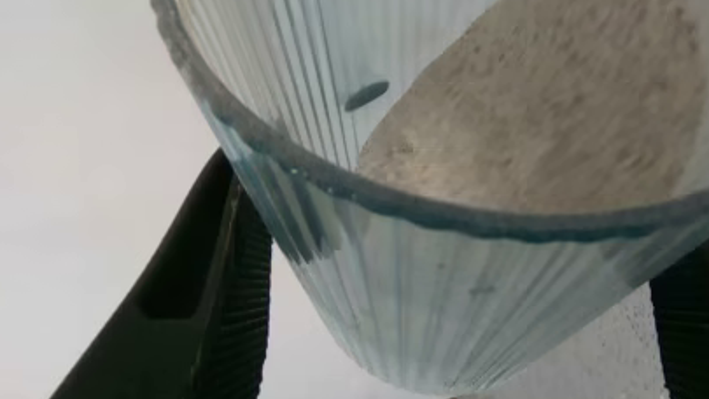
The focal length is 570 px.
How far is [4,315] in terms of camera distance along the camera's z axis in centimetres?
62.3

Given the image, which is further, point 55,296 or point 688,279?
point 55,296

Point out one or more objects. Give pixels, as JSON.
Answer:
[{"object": "cup", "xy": [512, 121]}]

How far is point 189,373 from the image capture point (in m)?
0.074

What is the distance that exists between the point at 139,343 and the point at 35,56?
0.448 m

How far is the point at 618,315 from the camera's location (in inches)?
16.88

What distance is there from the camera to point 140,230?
0.599 m

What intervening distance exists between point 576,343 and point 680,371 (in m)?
0.466

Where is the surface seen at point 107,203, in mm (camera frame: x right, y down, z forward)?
(-236, 3, 567)

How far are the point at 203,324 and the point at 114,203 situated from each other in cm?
53.3

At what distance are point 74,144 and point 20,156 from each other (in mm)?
42

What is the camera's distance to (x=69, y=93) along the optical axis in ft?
1.567

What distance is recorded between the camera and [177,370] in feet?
0.243

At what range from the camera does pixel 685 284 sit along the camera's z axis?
9.1 centimetres

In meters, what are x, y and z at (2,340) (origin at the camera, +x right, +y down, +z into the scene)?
(-0.375, 0.150, 0.646)

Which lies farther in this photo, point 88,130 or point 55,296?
point 55,296

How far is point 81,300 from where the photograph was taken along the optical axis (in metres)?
0.640
